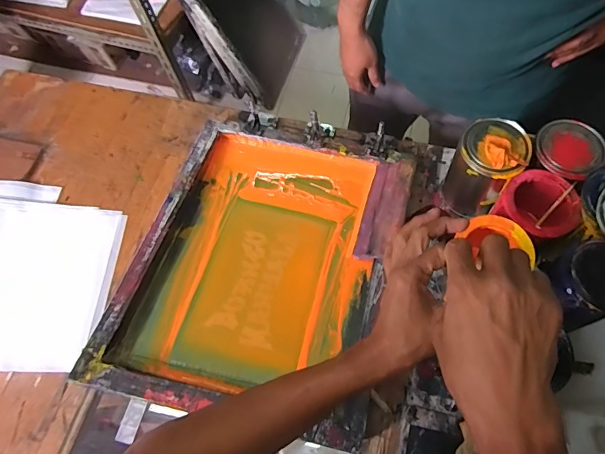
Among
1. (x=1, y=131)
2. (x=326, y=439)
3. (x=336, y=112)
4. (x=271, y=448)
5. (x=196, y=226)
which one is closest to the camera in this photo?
(x=271, y=448)

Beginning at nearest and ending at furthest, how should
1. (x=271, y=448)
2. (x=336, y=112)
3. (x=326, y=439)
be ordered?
(x=271, y=448), (x=326, y=439), (x=336, y=112)

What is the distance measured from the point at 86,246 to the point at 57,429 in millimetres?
284

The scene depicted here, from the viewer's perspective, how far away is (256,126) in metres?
0.804

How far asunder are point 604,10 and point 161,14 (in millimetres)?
1412

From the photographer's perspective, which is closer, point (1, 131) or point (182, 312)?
point (182, 312)

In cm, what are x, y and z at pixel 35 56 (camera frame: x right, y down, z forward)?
(-115.6, -74.6, 200.2)

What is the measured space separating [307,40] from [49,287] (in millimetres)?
1617

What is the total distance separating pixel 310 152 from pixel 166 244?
0.296 m

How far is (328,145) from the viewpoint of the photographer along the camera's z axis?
78.6 cm

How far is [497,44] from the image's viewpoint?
60.7cm

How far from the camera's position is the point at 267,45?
1.912 meters

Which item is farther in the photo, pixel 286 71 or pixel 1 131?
pixel 286 71

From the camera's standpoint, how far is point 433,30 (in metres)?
0.659

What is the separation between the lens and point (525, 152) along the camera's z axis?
0.609 m

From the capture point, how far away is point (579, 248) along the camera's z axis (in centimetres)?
53.8

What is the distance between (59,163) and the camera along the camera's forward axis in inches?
32.95

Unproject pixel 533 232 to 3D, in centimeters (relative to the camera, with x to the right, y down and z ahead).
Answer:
(33.0, 0.8, 56.4)

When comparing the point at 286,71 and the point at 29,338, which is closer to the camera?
the point at 29,338

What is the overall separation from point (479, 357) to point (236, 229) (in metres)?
0.526

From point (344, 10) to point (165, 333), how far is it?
2.032ft

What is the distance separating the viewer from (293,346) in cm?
62.9

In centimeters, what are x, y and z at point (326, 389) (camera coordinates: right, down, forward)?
(2.2, 14.6, 37.4)
